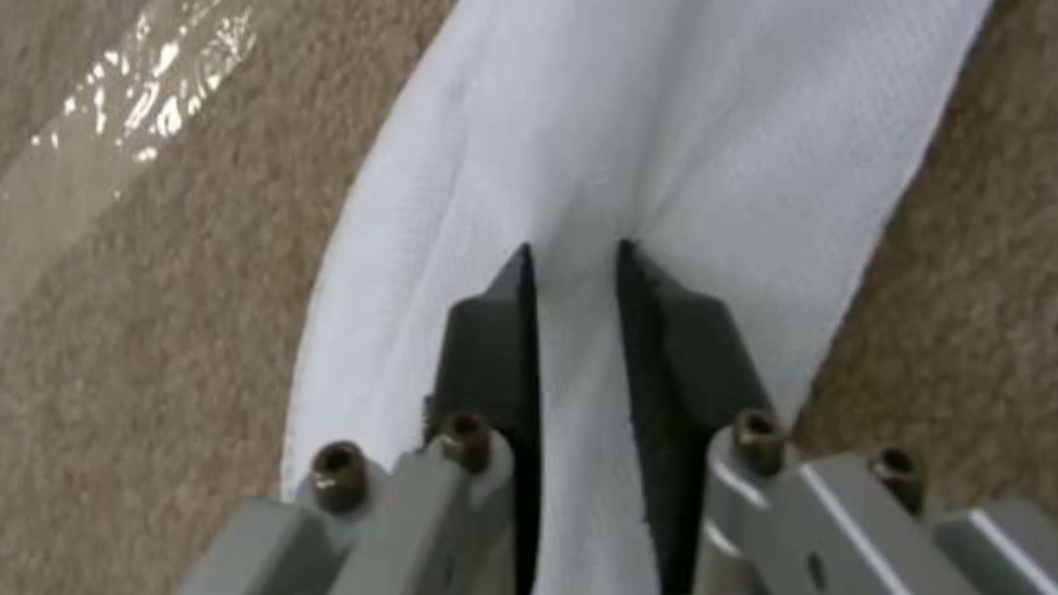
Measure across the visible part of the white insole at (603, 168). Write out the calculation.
True size ≈ 9.9 cm
Edges: (416, 71), (853, 298)
Apparent size = √((853 - 416)² + (298 - 71)²) = 492 px
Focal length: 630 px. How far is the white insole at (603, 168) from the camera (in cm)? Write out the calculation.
Distance = focal length × true size / apparent size = 630 × 9.9 / 492 = 12.7 cm
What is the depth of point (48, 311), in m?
0.20
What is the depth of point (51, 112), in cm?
21.2
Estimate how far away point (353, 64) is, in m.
0.16
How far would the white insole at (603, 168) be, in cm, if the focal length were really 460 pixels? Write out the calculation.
Distance = focal length × true size / apparent size = 460 × 9.9 / 492 = 9.3 cm
